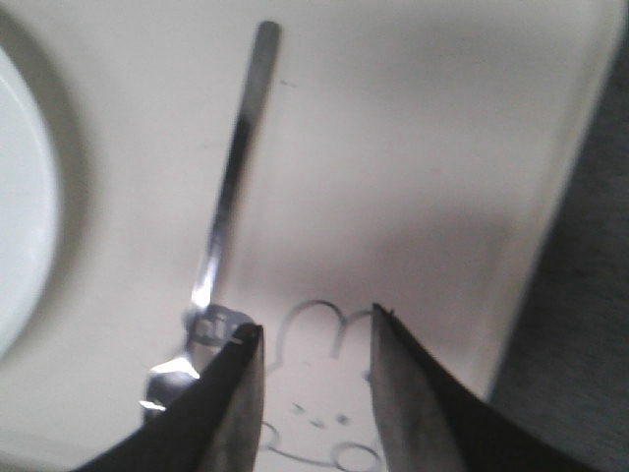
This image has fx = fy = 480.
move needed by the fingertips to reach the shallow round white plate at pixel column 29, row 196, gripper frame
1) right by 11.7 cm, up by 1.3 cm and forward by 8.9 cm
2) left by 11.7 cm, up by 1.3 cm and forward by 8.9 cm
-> 2)
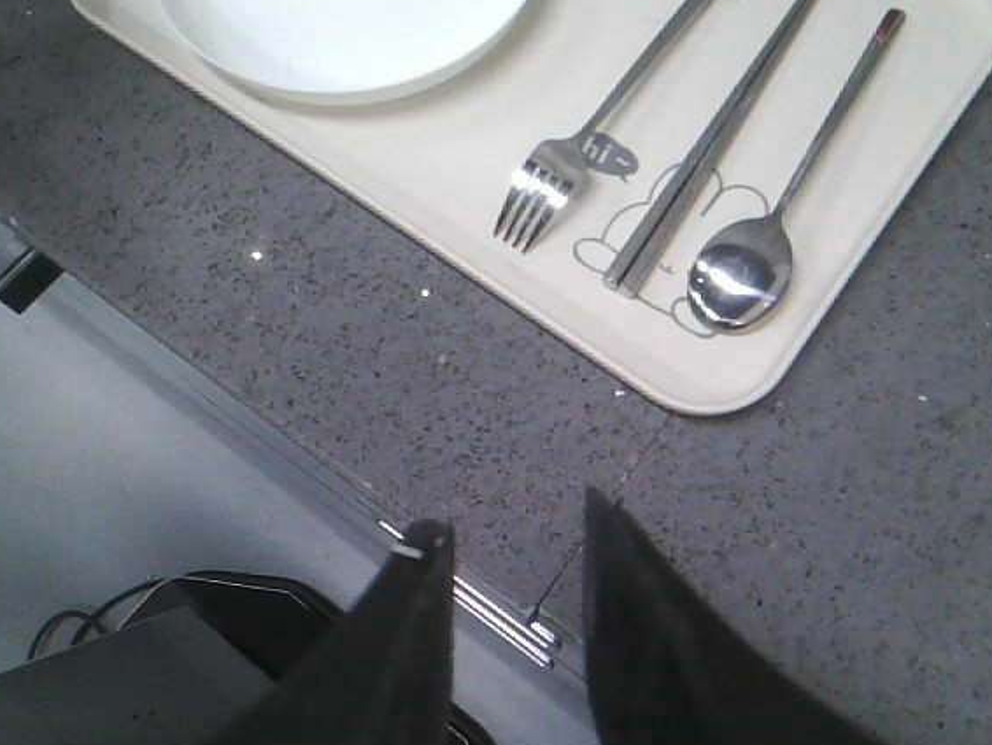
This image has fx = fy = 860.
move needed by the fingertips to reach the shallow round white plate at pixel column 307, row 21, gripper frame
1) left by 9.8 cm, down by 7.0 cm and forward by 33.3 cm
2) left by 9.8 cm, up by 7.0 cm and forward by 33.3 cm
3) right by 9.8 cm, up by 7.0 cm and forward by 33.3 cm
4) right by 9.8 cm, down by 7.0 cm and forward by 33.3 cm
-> 2)
